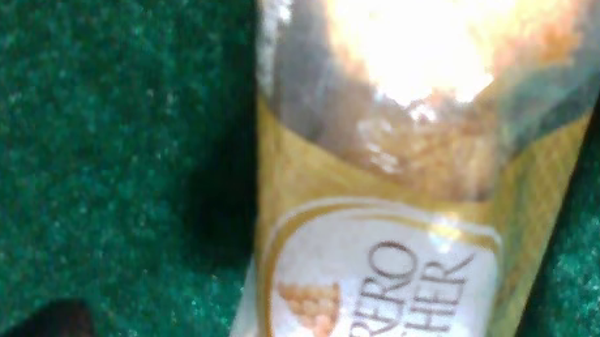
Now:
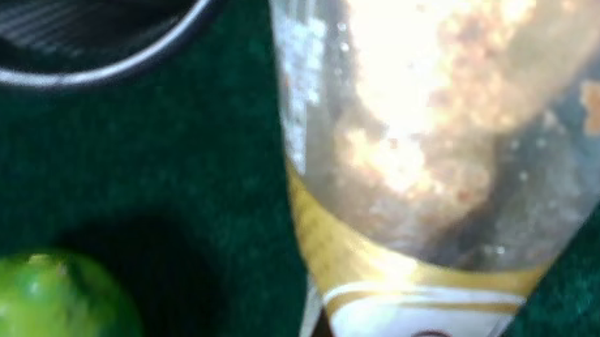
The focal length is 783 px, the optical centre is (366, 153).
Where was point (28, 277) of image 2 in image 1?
out of view
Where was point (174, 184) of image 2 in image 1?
out of view
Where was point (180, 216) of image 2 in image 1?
out of view
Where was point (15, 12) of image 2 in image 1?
out of view
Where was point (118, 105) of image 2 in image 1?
out of view
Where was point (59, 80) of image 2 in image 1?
out of view
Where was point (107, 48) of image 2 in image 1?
out of view
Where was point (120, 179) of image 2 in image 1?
out of view
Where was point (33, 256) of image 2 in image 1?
out of view
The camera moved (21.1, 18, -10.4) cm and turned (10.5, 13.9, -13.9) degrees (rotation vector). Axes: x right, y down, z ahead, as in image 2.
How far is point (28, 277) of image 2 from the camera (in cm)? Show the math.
Match in image 1: out of view, so can't triangulate
Estimated depth ≈ 23.7 cm
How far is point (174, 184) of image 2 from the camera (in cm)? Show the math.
Match in image 1: out of view, so can't triangulate
Estimated depth ≈ 26.9 cm
